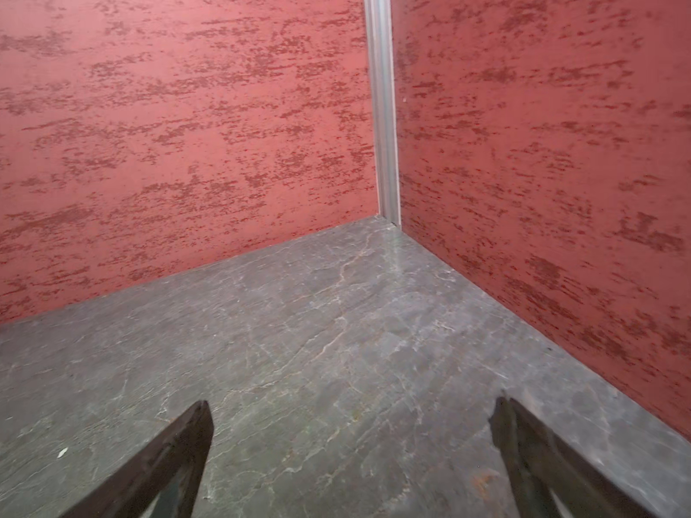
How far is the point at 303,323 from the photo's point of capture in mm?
359

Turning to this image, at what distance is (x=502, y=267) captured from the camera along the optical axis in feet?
1.21

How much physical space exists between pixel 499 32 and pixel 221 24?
0.37 m

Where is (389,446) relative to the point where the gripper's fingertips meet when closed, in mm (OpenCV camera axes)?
(32, 86, 131)

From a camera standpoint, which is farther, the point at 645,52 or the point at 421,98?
the point at 421,98

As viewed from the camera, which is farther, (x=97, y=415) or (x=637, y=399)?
(x=97, y=415)

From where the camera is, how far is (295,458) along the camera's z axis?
23.1 centimetres

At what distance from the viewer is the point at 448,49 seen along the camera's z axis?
36.9 cm

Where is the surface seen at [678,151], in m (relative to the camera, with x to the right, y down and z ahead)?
(0.232, -0.070, 0.196)

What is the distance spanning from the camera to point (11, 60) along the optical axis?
14.00 inches

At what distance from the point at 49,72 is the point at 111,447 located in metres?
0.43

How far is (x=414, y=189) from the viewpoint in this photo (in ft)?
1.74

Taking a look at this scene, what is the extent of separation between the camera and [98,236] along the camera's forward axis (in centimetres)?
46.1

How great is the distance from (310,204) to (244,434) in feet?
1.30

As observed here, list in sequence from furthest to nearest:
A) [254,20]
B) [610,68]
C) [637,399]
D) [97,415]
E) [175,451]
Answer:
1. [254,20]
2. [97,415]
3. [637,399]
4. [610,68]
5. [175,451]

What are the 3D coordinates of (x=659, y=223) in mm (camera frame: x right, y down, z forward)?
(238, -25, 215)

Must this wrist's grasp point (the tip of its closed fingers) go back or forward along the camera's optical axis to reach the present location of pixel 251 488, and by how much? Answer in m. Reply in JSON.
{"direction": "forward", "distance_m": 0.122}

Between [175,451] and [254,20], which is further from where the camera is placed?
[254,20]

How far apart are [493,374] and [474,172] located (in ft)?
0.77

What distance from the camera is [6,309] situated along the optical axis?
1.519ft

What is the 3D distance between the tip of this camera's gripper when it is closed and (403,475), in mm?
153

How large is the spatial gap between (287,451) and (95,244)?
0.45 meters

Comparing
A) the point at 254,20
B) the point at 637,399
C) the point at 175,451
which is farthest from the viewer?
the point at 254,20

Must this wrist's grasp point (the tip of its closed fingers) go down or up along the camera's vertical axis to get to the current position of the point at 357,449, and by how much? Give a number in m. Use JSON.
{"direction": "down", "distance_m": 0.089}

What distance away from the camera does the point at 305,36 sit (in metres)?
0.46

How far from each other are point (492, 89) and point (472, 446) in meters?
0.33

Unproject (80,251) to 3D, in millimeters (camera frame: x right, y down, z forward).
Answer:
(-414, -11, 461)
